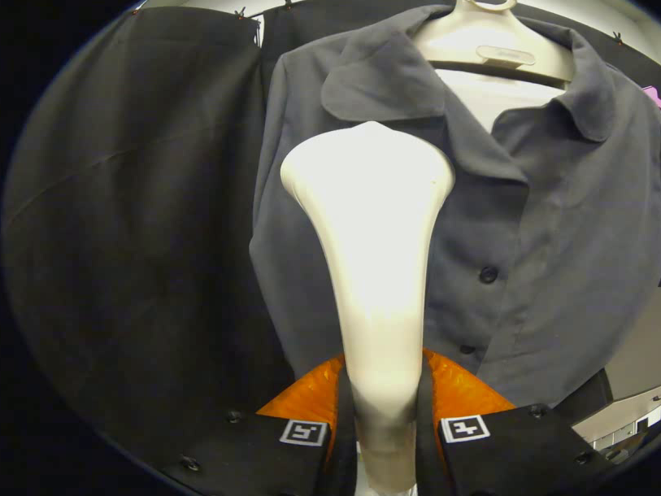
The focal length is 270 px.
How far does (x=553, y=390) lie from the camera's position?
0.215 meters

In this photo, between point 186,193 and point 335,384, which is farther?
point 186,193

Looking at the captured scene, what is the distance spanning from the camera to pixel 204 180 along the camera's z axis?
2.215ft

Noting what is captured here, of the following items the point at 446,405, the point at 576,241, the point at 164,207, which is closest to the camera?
the point at 446,405

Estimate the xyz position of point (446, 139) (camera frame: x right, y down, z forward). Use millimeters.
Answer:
(83, -94, 169)

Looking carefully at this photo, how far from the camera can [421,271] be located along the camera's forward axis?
0.111 metres

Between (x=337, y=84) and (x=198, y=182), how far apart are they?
0.606 meters

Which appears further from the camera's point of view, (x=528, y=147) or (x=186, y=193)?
(x=186, y=193)

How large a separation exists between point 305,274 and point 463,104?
219 millimetres

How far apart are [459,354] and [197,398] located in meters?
0.798

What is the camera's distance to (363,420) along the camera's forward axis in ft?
0.330

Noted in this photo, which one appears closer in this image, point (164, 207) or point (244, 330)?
point (164, 207)

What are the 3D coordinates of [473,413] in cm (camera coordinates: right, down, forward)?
(4.7, 7.0, 6.7)

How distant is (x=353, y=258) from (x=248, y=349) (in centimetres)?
93.8

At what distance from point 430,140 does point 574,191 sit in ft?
0.446

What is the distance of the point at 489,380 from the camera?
24.4 cm

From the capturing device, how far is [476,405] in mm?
72

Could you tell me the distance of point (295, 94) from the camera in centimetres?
20.9

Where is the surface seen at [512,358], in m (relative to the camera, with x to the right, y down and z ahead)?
(0.199, 0.149, 0.227)

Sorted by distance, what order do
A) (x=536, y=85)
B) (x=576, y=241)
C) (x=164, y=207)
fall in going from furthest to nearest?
(x=164, y=207) > (x=576, y=241) > (x=536, y=85)

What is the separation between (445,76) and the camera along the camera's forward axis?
15.5cm

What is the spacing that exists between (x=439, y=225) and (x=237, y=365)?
905 millimetres

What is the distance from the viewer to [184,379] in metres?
0.597
